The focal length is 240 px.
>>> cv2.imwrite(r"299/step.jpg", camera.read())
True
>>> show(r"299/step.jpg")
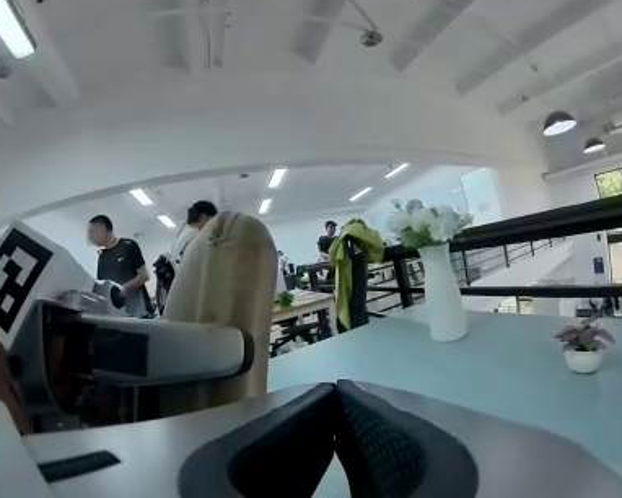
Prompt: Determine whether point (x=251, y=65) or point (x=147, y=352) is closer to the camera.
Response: point (x=147, y=352)

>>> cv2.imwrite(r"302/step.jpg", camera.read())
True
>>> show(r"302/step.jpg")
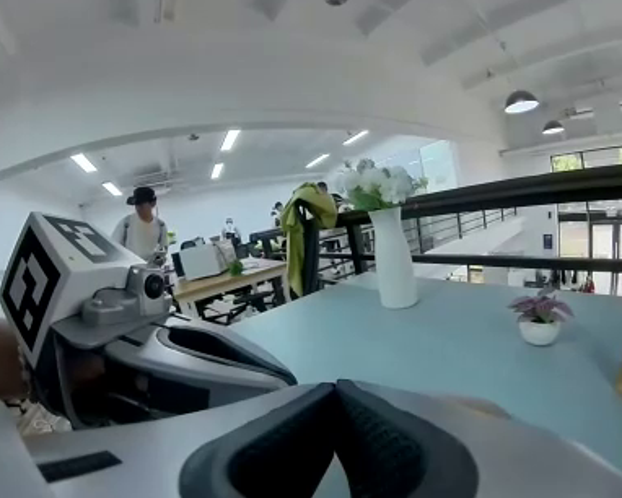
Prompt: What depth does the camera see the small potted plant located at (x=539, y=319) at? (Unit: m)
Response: 0.26 meters

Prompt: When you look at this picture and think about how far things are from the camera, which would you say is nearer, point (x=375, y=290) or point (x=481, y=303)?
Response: point (x=481, y=303)

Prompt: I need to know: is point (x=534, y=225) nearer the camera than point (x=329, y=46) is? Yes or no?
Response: no

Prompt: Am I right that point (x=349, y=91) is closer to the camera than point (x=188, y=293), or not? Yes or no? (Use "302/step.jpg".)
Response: no

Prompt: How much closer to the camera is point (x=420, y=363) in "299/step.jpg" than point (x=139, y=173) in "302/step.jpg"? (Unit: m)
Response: 4.07 meters

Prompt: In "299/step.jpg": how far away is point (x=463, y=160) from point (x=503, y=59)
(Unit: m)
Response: 1.83 meters

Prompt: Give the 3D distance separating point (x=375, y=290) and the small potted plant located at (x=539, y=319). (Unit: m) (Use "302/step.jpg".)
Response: 0.48 meters

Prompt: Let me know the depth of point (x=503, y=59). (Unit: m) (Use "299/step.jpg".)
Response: 2.59 meters

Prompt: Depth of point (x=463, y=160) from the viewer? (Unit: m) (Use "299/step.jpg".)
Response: 3.74 meters

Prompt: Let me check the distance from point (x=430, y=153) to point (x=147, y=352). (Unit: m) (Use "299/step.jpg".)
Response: 4.06 meters

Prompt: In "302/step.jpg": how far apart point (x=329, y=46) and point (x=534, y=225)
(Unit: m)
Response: 5.51 meters

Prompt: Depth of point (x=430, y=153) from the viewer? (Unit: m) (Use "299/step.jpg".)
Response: 3.36 meters

